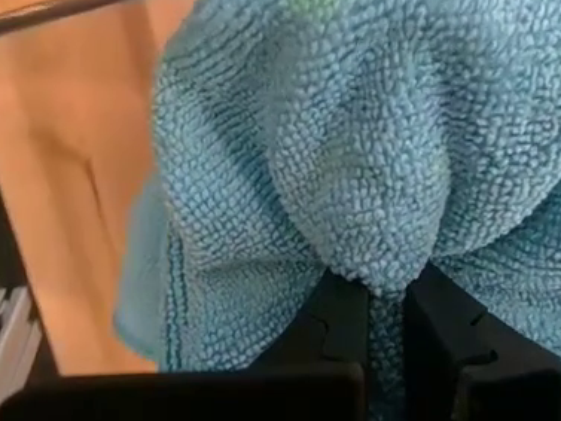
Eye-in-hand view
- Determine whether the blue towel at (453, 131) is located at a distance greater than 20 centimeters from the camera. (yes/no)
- no
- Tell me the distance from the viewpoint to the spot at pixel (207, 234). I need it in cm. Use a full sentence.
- Judging by eye, the spot at pixel (207, 234) is 9.6 centimeters from the camera.
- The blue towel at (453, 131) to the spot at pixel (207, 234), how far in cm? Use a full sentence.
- The straight-line distance between the blue towel at (453, 131) and the spot at pixel (207, 234) is 5.0 centimeters.
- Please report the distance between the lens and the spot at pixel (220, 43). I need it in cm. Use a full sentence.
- The distance between the lens and the spot at pixel (220, 43) is 9.0 centimeters.
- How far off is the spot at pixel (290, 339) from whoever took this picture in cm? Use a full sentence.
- The z-distance from the camera to the spot at pixel (290, 339) is 6.8 centimeters.
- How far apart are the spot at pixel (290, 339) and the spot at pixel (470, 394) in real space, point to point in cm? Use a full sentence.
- The vector from the spot at pixel (290, 339) to the spot at pixel (470, 394) has a length of 2.5 centimeters.
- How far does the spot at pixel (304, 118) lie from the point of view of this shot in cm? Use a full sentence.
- From where the picture was taken, the spot at pixel (304, 118) is about 8.7 centimeters away.
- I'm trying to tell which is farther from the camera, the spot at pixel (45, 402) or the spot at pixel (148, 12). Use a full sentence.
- Between the spot at pixel (45, 402) and the spot at pixel (148, 12), the one lying at greater depth is the spot at pixel (148, 12).
